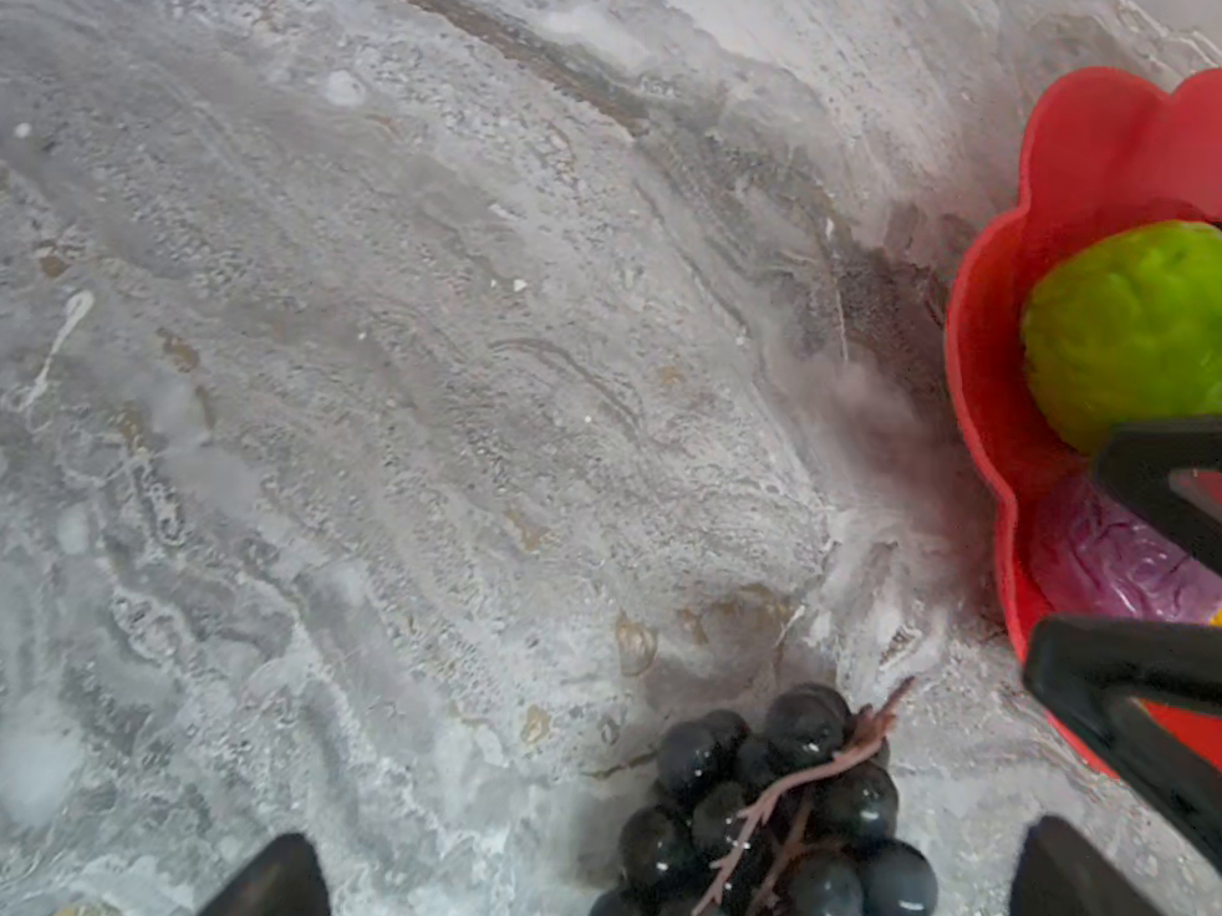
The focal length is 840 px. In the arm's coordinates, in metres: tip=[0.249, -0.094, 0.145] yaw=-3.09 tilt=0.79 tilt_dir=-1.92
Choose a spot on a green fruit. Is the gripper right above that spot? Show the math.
Green fruit: at (1152, 327)
Going straight down, the gripper lands at: (470, 734)
Error right in the image ≈ 0.187 m
Error up in the image ≈ 0.104 m
Image right, in the arm's axes = (cos(yaw), sin(yaw)) = (cos(-3.09), sin(-3.09)) = (-0.999, -0.052)
Image up, in the arm's axes = (-sin(yaw), cos(yaw)) = (0.052, -0.999)
Move = error right × image right + error up × image up = 0.187 × (-0.999, -0.052) + 0.104 × (0.052, -0.999) = (-0.181, -0.114) m
New position = tip + move = (0.249, -0.094) + (-0.181, -0.114) = (0.068, -0.208) m
Distance to move = √((-0.181)² + (-0.114)²) = 0.214 m
Lined up (within 0.02 m)? 0.214 ≥ 0.02, so no
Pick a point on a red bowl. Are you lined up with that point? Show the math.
Red bowl: at (1135, 157)
Going straight down, the gripper lands at: (470, 734)
Error right in the image ≈ 0.228 m
Error up in the image ≈ 0.179 m
Image right, in the arm's axes = (cos(yaw), sin(yaw)) = (cos(-3.09), sin(-3.09)) = (-0.999, -0.052)
Image up, in the arm's axes = (-sin(yaw), cos(yaw)) = (0.052, -0.999)
Move = error right × image right + error up × image up = 0.228 × (-0.999, -0.052) + 0.179 × (0.052, -0.999) = (-0.218, -0.191) m
New position = tip + move = (0.249, -0.094) + (-0.218, -0.191) = (0.031, -0.285) m
Distance to move = √((-0.218)² + (-0.191)²) = 0.290 m
Lined up (within 0.02 m)? 0.290 ≥ 0.02, so no
